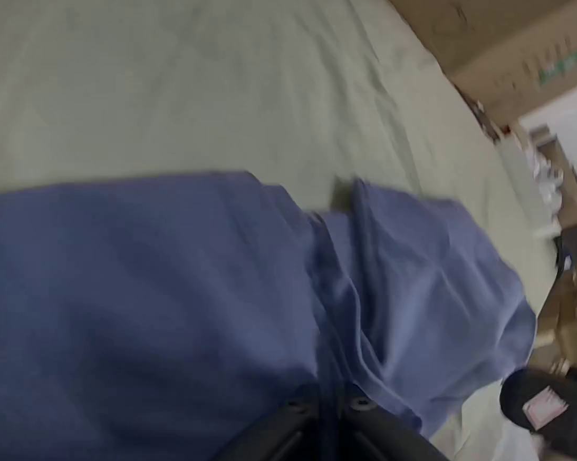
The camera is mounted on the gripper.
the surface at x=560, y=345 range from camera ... 32.2 in
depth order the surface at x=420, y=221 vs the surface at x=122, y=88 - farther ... the surface at x=420, y=221
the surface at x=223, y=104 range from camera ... 6.3 in
